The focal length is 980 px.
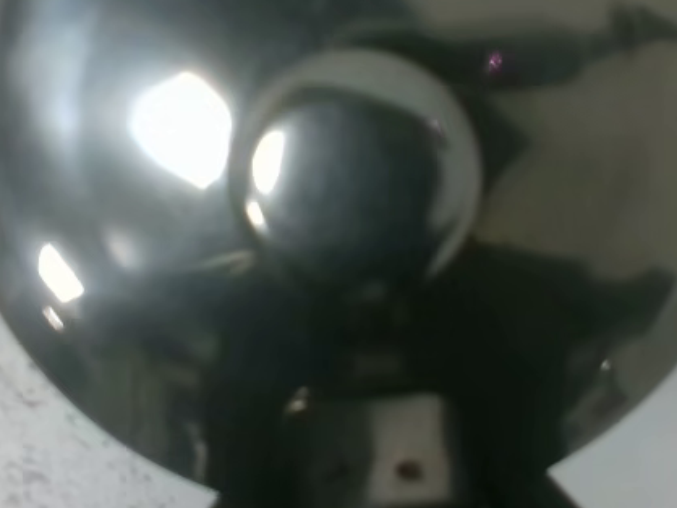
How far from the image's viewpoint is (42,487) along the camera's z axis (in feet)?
0.78

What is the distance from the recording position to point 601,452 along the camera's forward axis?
236mm

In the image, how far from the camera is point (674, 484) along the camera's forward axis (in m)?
0.24

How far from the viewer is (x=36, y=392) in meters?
0.23

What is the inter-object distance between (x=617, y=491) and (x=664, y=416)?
2.1cm

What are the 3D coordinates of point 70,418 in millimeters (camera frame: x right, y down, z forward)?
(-63, 38, 234)

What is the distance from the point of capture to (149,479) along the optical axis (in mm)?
235

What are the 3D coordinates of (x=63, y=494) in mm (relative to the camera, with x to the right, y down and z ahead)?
(-65, 57, 237)

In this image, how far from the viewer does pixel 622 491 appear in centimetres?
23.7

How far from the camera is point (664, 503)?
23.7 centimetres

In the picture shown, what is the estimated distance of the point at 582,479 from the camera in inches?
9.33

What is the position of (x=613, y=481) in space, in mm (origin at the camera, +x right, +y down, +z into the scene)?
(65, 54, 237)

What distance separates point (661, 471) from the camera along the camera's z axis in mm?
236
